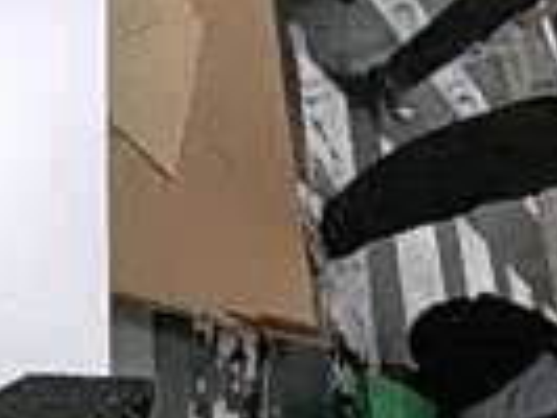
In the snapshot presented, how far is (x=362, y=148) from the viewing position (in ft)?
11.928

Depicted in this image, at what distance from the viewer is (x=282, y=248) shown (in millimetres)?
2571

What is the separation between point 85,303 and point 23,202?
0.079 meters

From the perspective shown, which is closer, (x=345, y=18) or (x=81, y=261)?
(x=81, y=261)

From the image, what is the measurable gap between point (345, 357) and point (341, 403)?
0.535 ft

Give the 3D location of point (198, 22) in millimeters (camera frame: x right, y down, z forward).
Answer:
(-210, -511, 2557)

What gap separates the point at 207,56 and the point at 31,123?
193.2 cm

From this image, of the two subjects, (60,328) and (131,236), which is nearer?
(60,328)

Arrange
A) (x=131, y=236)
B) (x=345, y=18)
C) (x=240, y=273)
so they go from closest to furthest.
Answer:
(x=131, y=236), (x=240, y=273), (x=345, y=18)

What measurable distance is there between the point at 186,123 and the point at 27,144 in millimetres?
1714

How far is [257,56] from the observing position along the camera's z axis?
9.111 ft

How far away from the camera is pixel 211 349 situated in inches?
88.92

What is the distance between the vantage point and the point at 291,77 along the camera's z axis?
315.4 cm

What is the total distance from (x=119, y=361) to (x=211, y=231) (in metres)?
0.454

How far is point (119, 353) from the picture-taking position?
1.956 m

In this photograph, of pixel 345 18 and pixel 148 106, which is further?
pixel 345 18

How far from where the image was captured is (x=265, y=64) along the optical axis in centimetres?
278.0

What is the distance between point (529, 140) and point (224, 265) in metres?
0.964

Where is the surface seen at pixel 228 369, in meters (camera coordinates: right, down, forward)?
(-0.107, 0.381, 2.294)

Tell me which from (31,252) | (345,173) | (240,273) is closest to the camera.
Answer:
(31,252)

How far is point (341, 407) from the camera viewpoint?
2822 millimetres

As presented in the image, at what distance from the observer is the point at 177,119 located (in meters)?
2.303

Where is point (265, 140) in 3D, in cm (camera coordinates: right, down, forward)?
(-2.9, -20.0, 267.3)
